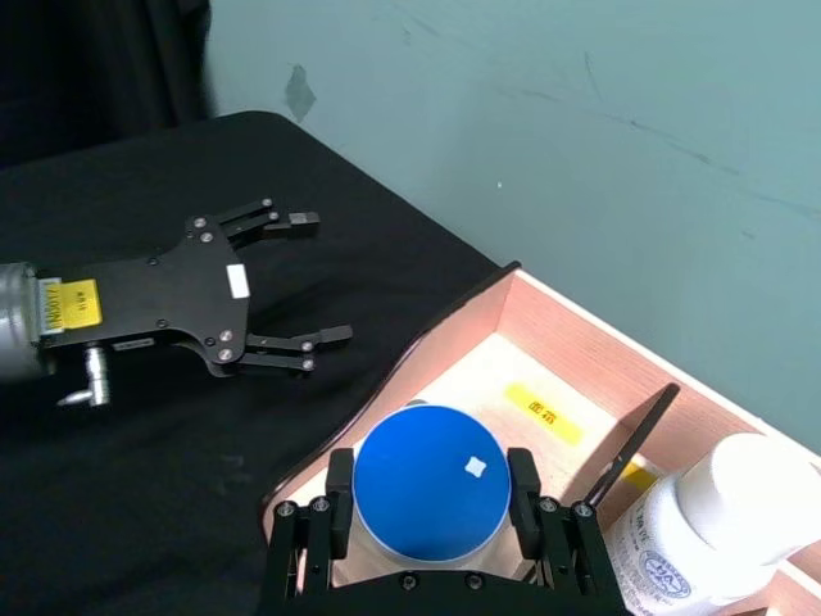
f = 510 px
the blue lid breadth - 49 mm
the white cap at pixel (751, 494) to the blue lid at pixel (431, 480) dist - 99 mm
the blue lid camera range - 158 mm
